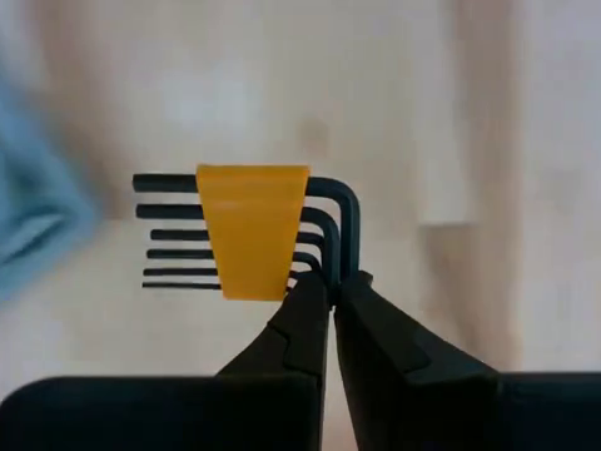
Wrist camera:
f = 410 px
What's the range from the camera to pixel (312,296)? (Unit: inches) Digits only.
3.5
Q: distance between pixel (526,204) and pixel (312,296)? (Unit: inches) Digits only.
6.2
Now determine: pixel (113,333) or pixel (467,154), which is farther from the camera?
pixel (113,333)
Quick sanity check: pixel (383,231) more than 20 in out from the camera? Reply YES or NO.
NO.
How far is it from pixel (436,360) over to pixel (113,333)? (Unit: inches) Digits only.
8.9
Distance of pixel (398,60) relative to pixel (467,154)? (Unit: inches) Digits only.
2.2
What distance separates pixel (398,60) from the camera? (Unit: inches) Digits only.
7.5
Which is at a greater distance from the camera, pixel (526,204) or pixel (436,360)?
pixel (526,204)
